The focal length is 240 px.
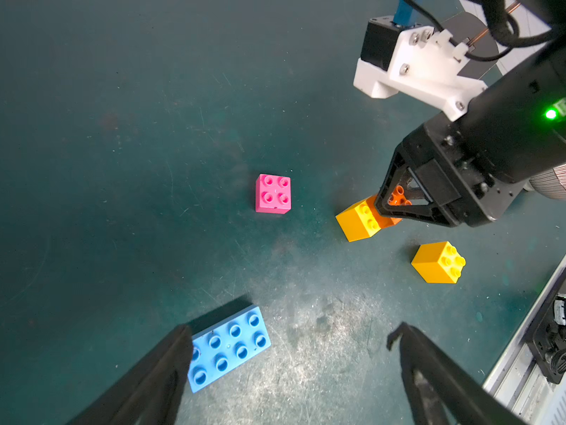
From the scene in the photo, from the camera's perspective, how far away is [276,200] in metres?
0.226

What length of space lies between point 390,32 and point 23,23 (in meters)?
0.300

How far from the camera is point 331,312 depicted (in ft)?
0.781

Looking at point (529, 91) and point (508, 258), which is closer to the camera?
point (529, 91)

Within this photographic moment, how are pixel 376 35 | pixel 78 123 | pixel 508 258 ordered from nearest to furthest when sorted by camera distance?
pixel 376 35
pixel 78 123
pixel 508 258

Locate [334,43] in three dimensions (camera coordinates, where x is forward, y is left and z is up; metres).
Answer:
(0.330, -0.074, 0.225)

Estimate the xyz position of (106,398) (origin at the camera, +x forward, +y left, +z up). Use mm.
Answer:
(65, 45, -45)

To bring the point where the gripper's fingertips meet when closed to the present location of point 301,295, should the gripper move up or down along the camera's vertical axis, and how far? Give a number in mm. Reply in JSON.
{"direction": "down", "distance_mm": 27}

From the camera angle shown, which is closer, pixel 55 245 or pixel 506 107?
pixel 506 107

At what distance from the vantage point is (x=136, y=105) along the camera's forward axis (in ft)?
0.737

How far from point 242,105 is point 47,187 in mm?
177

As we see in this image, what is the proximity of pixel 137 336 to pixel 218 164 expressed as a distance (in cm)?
14.7

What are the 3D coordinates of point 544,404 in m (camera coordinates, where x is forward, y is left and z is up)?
(0.304, -0.351, -0.241)

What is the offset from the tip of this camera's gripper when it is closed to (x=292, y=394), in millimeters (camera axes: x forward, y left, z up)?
(114, -3, -100)

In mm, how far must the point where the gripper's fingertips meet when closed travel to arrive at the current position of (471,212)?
124

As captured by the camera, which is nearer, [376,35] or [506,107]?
[506,107]

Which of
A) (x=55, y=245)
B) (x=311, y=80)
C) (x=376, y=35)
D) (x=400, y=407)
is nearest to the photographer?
(x=376, y=35)

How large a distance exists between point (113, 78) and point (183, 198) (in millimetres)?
122

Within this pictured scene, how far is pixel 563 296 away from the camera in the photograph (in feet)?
1.161

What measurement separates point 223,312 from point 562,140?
9.43 inches

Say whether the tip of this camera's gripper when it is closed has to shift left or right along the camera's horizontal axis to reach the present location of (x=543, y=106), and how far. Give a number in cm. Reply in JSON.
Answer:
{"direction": "right", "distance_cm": 12.2}

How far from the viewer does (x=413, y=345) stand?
85 mm

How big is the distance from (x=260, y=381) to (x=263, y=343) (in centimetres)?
3.9

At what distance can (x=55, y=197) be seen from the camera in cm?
18.9

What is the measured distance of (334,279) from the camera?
0.247 metres

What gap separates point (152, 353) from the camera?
0.262ft

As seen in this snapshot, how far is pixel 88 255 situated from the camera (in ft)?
0.616
